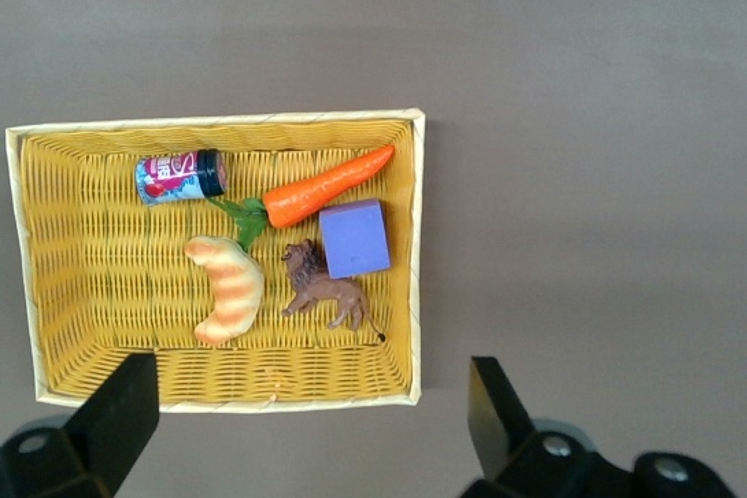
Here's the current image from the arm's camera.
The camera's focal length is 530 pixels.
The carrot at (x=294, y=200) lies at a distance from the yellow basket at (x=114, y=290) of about 8.9in.
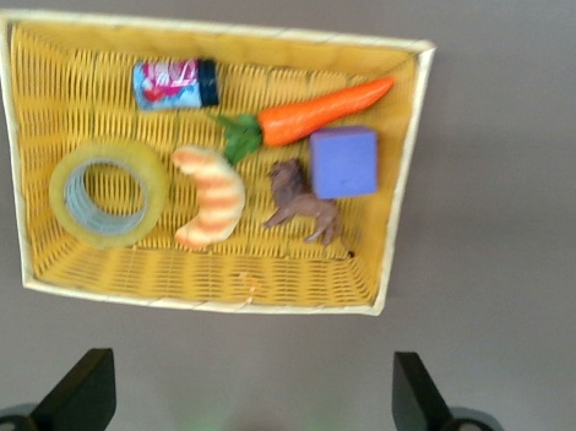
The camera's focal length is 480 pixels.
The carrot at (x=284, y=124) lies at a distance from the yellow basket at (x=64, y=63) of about 9.1in.
